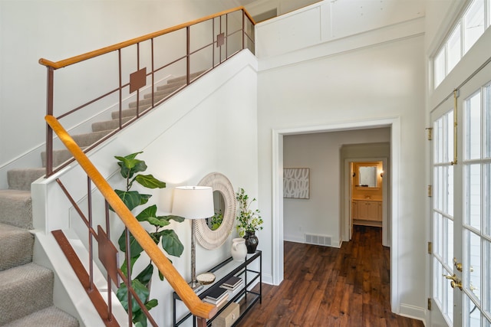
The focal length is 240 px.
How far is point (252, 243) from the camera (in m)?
3.057
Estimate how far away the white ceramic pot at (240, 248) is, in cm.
278.9
